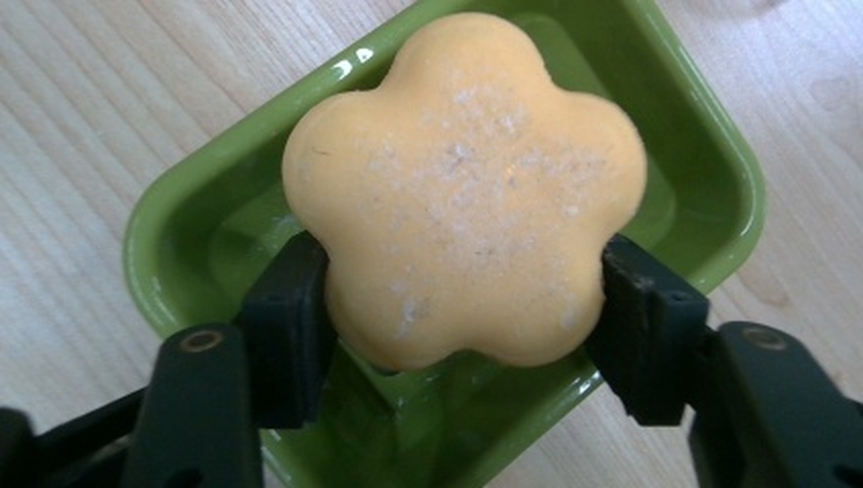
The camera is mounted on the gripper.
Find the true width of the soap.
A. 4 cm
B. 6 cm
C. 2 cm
B
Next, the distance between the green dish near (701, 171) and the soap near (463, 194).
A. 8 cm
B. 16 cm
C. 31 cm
A
